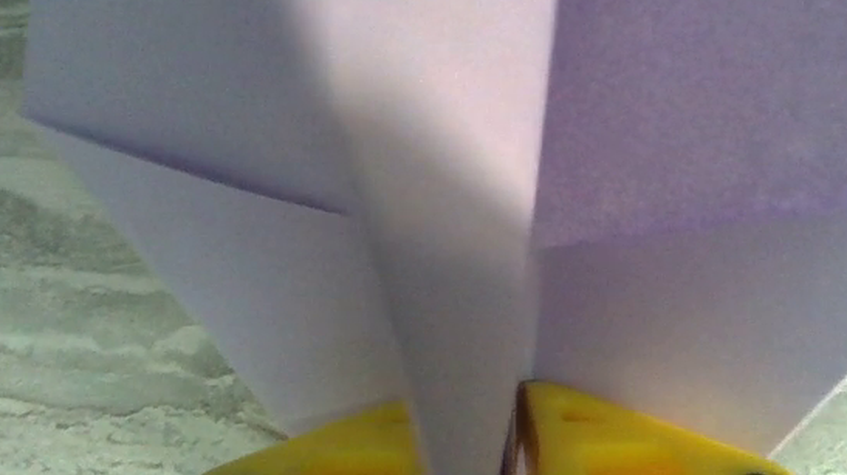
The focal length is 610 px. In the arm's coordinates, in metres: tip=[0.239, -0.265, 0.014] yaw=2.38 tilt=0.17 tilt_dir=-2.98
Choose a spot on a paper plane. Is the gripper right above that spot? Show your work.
Paper plane: at (443, 126)
Going straight down, the gripper lands at: (489, 415)
Gap right in the image ≈ -0.006 m
Gap up in the image ≈ 0.045 m
Image right, in the arm's axes = (cos(yaw), sin(yaw)) = (cos(2.38), sin(2.38)) = (-0.724, 0.690)
Image up, in the arm's axes = (-sin(yaw), cos(yaw)) = (-0.690, -0.724)
Move = gap right × image right + gap up × image up = -0.006 × (-0.724, 0.690) + 0.045 × (-0.690, -0.724) = (-0.027, -0.037) m
Goal = tip + move = (0.239, -0.265) + (-0.027, -0.037) = (0.212, -0.302) m
Length of the move = √((-0.027)² + (-0.037)²) = 0.046 m
Lined up (within 0.02 m)? 0.046 ≥ 0.02, so no
